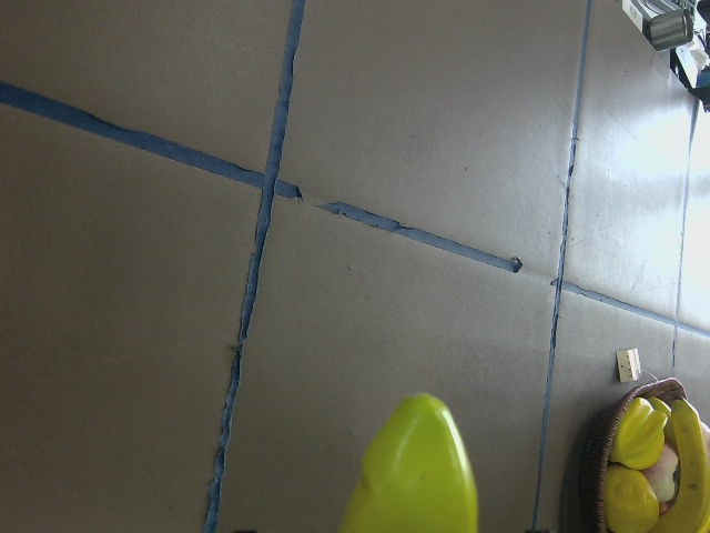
### Pixel (263,24) farther than pixel (137,158) by? Roughly is fine.
Looks like 5 cm.

### Pixel (680,434) farther than pixel (351,119) by? Roughly is fine.
Looks like 25 cm.

### Pixel (620,250) farther than pixel (313,200) by? Roughly is fine.
Looks like 34 cm.

### Tell me how far into the scene pixel (162,200) sits, measured from the camera. Roughly is fine.
I'd say 29 cm.

